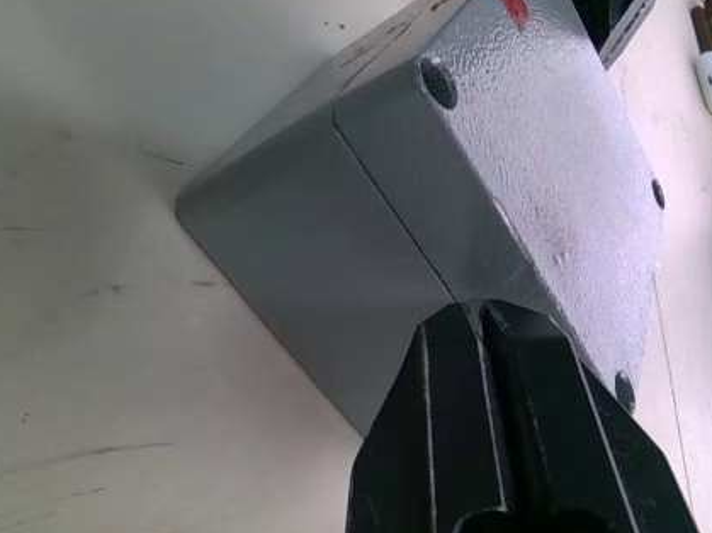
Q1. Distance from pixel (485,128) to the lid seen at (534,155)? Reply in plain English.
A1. Somewhere around 0.016 m.

